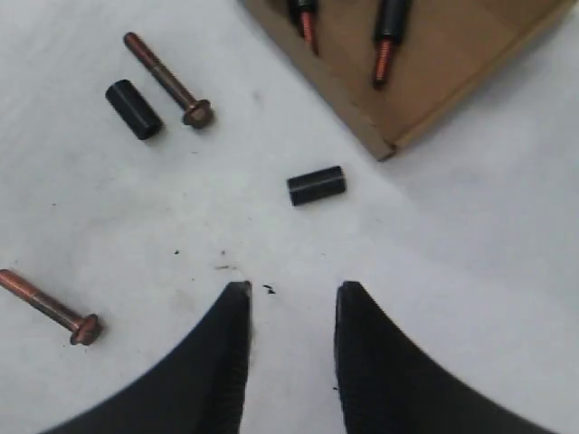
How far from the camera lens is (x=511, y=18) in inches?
11.02

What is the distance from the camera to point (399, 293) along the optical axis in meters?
0.281

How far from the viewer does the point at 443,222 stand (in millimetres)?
282

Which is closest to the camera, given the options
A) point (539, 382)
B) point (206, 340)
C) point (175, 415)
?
point (175, 415)

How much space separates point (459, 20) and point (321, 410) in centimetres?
25.9

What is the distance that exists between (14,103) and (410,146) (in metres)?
0.255

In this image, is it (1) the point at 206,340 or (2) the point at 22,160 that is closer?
(1) the point at 206,340

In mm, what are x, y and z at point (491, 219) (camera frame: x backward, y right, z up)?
(-281, 125, -14)

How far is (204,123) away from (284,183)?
0.063 m

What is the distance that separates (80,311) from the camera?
0.284 m

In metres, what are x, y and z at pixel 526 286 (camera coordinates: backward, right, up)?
(-0.280, 0.146, -0.056)

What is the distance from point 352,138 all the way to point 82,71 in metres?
0.178

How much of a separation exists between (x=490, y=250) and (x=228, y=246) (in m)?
0.166

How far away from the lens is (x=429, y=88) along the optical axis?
0.921 ft

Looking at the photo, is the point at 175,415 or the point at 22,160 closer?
the point at 175,415

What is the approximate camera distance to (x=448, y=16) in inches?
11.05

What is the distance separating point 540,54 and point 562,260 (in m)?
0.130

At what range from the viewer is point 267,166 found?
0.931 feet

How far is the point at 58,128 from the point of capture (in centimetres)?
28.6

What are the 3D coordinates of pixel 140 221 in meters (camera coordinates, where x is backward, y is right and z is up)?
(-0.284, -0.098, -0.015)

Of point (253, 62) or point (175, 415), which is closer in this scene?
point (175, 415)

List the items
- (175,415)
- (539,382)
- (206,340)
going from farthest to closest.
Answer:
(539,382)
(206,340)
(175,415)

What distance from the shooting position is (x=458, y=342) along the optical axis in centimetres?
28.0
